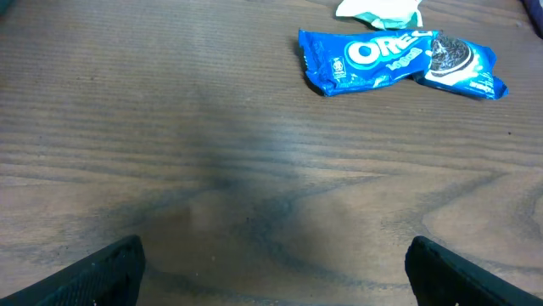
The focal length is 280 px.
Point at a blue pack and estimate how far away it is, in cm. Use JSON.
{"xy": [359, 62], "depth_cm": 21.7}
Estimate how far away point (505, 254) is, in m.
0.196
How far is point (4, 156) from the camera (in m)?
0.165
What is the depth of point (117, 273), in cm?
8.3
